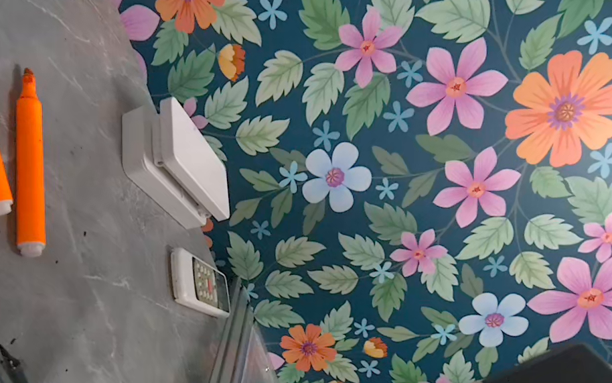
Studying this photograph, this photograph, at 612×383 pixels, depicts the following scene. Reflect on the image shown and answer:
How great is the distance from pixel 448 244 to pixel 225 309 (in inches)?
12.39

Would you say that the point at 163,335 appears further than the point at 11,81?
Yes

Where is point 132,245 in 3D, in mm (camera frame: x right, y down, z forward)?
(-155, 45, 375)

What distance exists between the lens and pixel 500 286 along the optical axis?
66.0 cm

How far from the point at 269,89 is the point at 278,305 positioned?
30.1 centimetres

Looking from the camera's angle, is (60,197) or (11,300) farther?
(60,197)

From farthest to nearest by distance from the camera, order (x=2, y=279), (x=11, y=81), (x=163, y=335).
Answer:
(x=163, y=335) → (x=11, y=81) → (x=2, y=279)

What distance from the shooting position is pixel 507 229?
0.633 m

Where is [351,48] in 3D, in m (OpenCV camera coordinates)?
(0.047, -0.150, 0.563)

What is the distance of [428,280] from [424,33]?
30.3cm

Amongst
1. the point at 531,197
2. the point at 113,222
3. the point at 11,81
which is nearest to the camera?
the point at 11,81

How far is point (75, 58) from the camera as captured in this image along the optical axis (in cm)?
36.8

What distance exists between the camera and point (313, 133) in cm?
59.7

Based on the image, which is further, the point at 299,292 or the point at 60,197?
the point at 299,292

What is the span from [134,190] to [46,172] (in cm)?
12.0

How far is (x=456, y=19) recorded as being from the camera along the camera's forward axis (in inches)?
21.78

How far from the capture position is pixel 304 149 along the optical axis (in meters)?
0.604

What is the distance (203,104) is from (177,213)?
16.7 cm

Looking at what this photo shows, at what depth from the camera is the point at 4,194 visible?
226mm

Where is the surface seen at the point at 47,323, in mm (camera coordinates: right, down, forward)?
(-160, 76, 249)

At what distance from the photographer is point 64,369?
25.3 cm

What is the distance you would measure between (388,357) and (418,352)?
45 mm

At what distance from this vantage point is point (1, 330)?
0.214 metres
